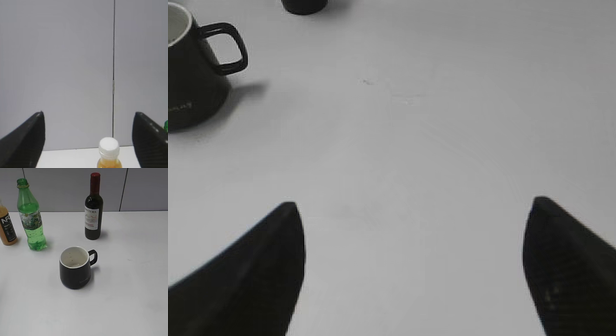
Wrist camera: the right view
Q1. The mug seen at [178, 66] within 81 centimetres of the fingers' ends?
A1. Yes

